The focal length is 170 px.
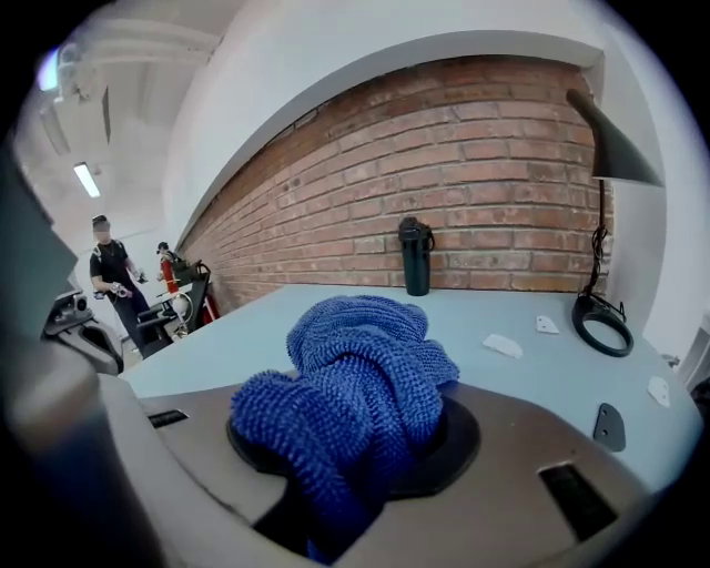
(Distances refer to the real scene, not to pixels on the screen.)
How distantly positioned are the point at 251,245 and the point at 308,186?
22.91 inches

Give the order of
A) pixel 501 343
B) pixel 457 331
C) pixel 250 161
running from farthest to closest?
pixel 250 161
pixel 457 331
pixel 501 343

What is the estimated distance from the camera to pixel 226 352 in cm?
32.8

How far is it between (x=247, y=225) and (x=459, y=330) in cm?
111.4

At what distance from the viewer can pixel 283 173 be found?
2.046 ft

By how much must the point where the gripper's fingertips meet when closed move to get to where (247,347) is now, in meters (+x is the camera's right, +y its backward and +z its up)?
(-0.242, -0.234, -0.097)

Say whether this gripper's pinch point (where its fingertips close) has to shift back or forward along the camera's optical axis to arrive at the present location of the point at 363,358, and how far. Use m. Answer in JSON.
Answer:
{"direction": "back", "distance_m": 0.050}

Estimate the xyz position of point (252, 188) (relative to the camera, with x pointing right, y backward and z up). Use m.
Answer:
(-0.554, -0.756, 0.521)

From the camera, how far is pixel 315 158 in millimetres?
530

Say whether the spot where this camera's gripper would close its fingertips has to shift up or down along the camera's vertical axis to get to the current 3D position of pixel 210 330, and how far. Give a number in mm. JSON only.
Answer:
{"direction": "down", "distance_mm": 100}

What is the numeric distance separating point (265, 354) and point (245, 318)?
25.2 centimetres

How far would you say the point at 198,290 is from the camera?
1101 millimetres

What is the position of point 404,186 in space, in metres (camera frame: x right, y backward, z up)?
(0.143, -0.434, 0.280)

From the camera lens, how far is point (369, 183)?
477 millimetres

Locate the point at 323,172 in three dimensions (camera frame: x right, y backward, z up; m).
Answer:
(-0.113, -0.537, 0.403)

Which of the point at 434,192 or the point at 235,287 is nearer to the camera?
the point at 434,192

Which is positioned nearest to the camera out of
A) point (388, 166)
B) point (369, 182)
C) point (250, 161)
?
point (388, 166)

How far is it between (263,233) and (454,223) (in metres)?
0.874

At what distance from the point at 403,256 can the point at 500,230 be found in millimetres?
278

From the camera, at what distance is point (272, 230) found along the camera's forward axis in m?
0.773

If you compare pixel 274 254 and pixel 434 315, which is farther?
pixel 274 254

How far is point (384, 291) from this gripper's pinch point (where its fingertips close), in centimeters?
44.7

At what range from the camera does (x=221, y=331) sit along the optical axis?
0.429m

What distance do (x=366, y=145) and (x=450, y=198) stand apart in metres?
0.302

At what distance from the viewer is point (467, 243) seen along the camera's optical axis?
15.89 inches

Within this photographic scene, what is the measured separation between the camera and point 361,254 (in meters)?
0.579

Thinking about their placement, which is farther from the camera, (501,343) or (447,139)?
(447,139)
